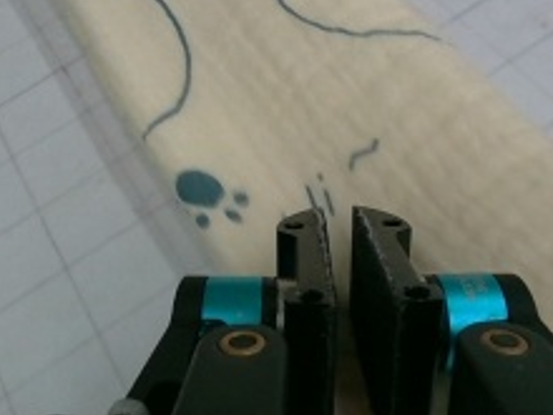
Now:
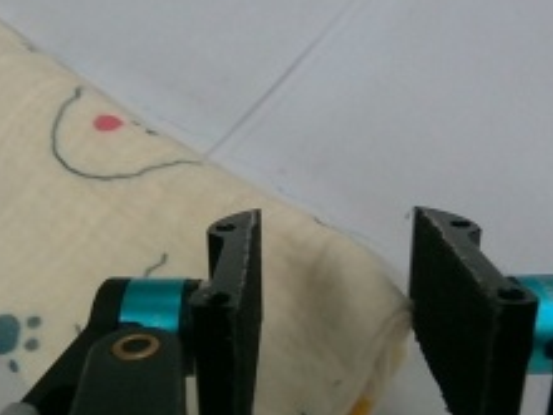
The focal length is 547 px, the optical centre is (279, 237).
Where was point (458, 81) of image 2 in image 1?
out of view
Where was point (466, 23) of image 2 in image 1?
out of view
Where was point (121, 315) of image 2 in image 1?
on the gripper
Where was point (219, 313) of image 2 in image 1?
on the gripper
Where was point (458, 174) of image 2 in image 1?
out of view
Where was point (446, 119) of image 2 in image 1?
out of view
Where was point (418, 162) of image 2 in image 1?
out of view
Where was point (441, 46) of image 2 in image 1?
out of view
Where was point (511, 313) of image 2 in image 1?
on the gripper
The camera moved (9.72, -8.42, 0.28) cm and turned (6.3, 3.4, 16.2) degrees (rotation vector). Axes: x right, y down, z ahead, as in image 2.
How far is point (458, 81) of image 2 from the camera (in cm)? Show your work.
In image 1: out of view, so can't triangulate
Estimated depth ≈ 15.8 cm
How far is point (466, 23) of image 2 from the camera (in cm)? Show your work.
In image 1: out of view, so can't triangulate
Estimated depth ≈ 16.7 cm
